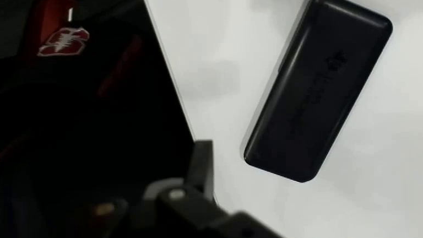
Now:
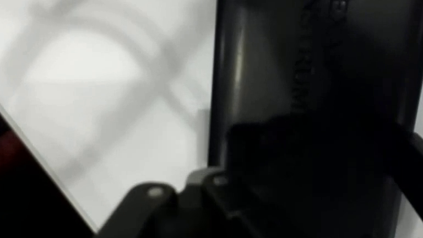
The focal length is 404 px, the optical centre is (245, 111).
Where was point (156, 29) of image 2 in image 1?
[248, 66]
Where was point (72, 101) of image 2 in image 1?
[203, 83]
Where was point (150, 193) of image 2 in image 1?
on the gripper
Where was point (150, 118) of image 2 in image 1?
[233, 99]
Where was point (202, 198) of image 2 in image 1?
on the gripper
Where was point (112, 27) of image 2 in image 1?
[231, 60]
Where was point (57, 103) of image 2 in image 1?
[197, 82]
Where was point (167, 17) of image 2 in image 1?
[254, 63]
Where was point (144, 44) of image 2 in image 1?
[241, 70]
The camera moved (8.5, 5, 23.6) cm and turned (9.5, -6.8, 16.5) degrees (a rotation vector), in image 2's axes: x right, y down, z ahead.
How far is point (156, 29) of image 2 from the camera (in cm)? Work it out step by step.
Match in image 1: (248, 66)
Lens distortion: small
Corrected for the turn = (248, 66) rotated by (-9.5, 6.8, -16.5) degrees = (292, 126)
Disparity in x = 292 - 156 = 136 px
Pixels from centre = 292 - 245 = 47 px
Depth = (focal length · move right - pixels from centre · move ahead) / disparity = (404 · 8.5 - 47 · 23.6) / 136 = (3434 - 1109.2) / 136 = 2324.8 / 136 = 17.1 cm
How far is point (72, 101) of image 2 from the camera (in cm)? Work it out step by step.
Match in image 1: (203, 83)
Lens distortion: small
Corrected for the turn = (203, 83) rotated by (-9.5, 6.8, -16.5) degrees = (254, 155)
Disparity in x = 254 - 72 = 182 px
Pixels from centre = 254 - 245 = 9 px
Depth = (focal length · move right - pixels from centre · move ahead) / disparity = (404 · 8.5 - 9 · 23.6) / 182 = (3434 - 212.4) / 182 = 3221.6 / 182 = 17.7 cm
